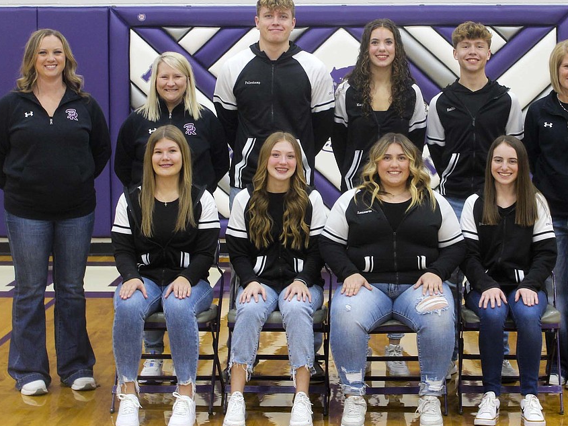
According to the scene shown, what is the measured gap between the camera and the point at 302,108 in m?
3.79

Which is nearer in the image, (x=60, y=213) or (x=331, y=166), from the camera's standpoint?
(x=60, y=213)

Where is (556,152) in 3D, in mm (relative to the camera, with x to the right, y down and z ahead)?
(1142, -255, 3605)

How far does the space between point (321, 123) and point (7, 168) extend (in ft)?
4.43

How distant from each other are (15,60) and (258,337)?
13.4 feet

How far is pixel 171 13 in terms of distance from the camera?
253 inches

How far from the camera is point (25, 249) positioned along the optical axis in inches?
144

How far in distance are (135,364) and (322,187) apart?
338cm

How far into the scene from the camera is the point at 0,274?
6.08 m

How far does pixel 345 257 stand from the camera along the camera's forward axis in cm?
344

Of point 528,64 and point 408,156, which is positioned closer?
point 408,156

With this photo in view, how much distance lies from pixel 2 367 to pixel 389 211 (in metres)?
1.95

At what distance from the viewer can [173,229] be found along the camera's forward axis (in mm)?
3489

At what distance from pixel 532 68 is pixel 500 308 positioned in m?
3.44

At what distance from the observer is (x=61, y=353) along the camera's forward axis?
3.78 metres

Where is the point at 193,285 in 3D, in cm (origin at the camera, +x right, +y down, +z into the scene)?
(-36, 29, 347)

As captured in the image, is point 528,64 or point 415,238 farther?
point 528,64

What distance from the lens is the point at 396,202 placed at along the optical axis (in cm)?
343

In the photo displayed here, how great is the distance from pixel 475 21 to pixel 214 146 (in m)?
3.11

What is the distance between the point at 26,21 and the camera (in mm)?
6559

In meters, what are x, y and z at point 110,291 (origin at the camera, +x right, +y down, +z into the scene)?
(-1.09, 0.50, 5.53)
